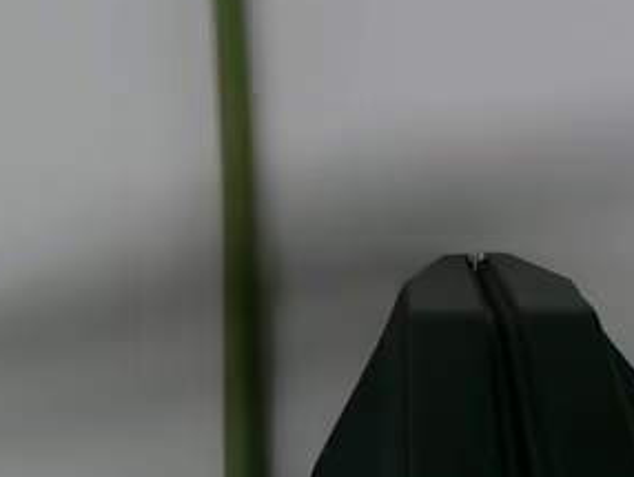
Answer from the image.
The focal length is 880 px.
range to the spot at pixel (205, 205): 103 millimetres.
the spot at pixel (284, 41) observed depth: 111 millimetres.
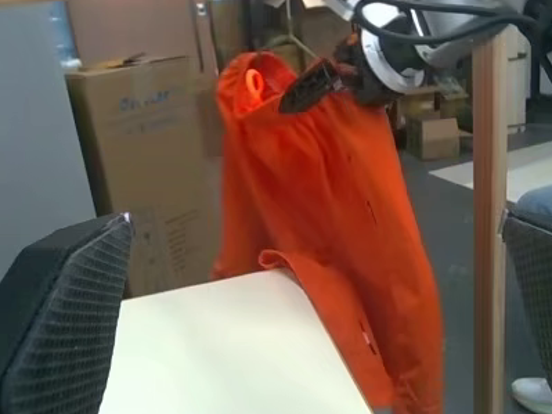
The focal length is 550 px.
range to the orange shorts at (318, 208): 555 millimetres.
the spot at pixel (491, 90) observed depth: 548 millimetres.
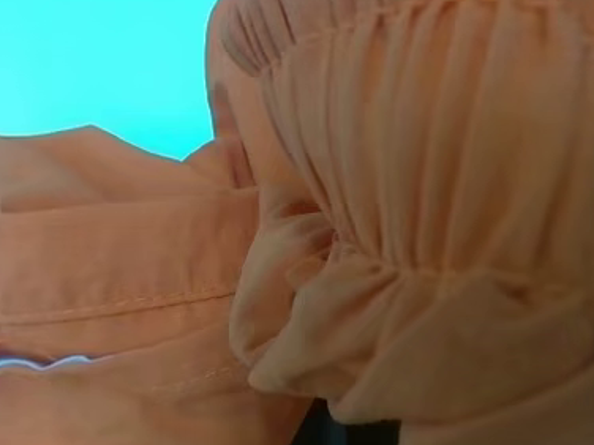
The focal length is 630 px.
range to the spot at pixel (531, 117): 65 millimetres.
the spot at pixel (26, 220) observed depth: 109 millimetres.
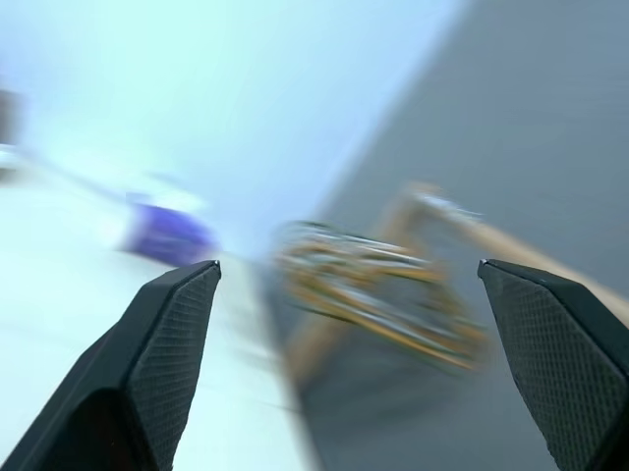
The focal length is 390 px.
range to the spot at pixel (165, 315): 70 millimetres.
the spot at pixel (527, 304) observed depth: 84 millimetres.
